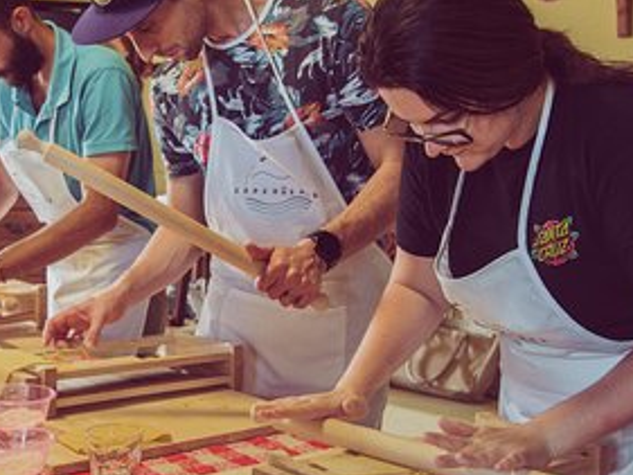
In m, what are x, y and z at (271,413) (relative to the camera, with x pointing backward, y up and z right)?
(-2.09, -0.30, -0.08)

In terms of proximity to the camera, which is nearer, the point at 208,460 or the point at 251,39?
the point at 208,460

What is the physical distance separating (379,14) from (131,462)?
0.84m

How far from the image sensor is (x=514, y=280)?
2.22 metres

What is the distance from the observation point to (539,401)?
2.33 meters

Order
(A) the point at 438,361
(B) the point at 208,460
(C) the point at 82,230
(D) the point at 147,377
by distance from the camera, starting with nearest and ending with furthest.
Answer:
1. (B) the point at 208,460
2. (D) the point at 147,377
3. (C) the point at 82,230
4. (A) the point at 438,361

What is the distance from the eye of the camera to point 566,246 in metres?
2.13

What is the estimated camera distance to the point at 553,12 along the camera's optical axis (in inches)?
192

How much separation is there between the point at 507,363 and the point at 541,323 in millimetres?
182

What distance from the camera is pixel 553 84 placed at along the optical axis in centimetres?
212

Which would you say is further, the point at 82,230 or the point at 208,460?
the point at 82,230

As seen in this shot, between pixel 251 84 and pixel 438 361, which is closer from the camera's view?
pixel 251 84

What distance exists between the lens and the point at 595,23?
4.75m

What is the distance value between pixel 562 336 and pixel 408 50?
634 millimetres

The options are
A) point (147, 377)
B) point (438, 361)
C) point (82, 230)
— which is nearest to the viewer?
point (147, 377)

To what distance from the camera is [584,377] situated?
7.37 ft

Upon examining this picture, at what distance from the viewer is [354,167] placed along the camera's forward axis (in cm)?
293

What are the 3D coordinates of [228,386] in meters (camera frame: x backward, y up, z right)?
(-2.71, -0.33, -0.19)

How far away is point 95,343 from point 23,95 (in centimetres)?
117

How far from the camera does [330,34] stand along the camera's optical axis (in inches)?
112

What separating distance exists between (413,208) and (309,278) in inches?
15.4

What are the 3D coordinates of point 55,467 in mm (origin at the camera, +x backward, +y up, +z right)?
(-2103, -401, -456)

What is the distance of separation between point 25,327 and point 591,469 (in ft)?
5.49
